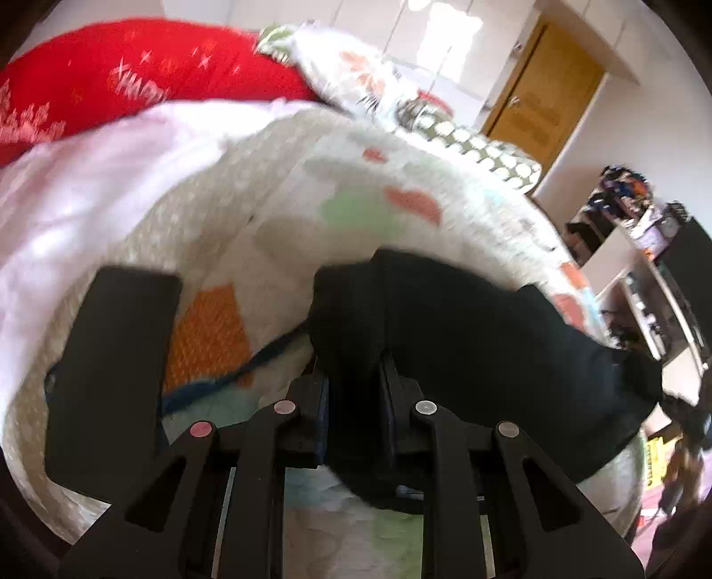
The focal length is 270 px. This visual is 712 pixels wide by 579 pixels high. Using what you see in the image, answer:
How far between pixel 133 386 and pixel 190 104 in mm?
533

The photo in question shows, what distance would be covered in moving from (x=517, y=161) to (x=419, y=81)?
1.51 m

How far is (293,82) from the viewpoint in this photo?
1.618 feet

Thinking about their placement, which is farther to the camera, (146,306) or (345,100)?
(345,100)

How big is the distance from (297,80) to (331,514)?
73.2 cm

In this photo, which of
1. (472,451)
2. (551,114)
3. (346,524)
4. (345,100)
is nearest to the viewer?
(472,451)

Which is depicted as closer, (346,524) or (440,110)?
(346,524)

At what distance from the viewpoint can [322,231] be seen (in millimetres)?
257

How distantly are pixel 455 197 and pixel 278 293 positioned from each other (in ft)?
1.19

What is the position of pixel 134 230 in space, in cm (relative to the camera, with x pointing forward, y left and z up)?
(18.2, 19.2, 5.4)

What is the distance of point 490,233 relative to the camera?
1.262 feet

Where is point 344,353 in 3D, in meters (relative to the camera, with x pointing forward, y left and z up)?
(0.101, 0.003, -0.023)

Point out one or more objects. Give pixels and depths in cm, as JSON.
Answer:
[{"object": "patchwork quilt", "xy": [285, 213], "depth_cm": 25.9}]

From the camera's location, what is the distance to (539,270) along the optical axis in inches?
14.39

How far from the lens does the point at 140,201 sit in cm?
20.1

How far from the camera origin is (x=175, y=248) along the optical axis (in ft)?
0.62

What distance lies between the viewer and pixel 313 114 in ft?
1.55

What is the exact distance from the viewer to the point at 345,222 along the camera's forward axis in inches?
10.88
